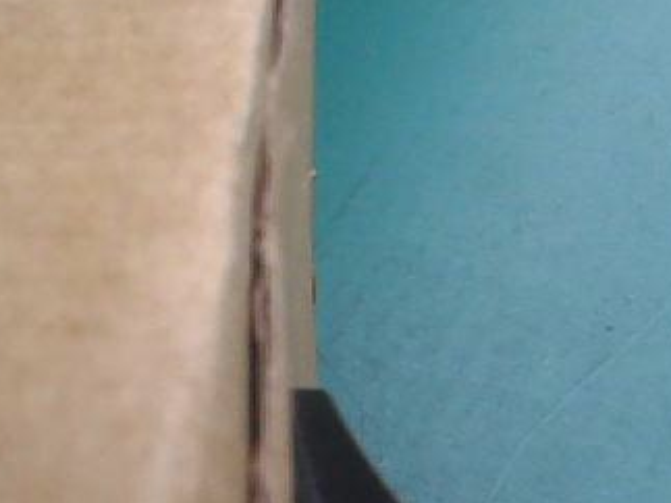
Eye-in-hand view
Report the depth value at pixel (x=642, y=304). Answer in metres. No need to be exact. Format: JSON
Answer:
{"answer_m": 0.29}
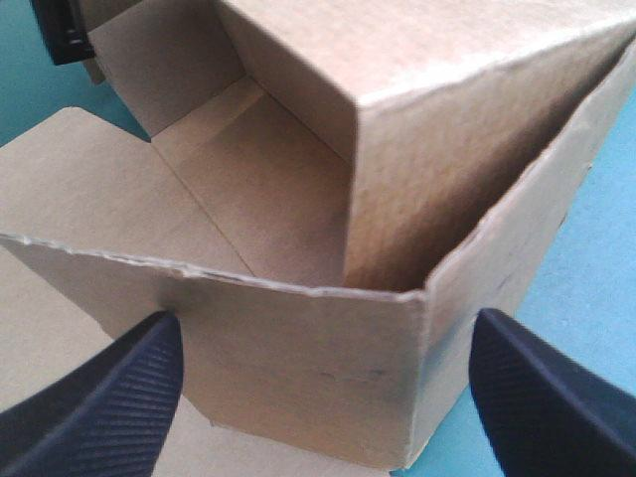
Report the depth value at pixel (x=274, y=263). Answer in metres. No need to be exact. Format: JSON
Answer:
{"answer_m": 0.30}
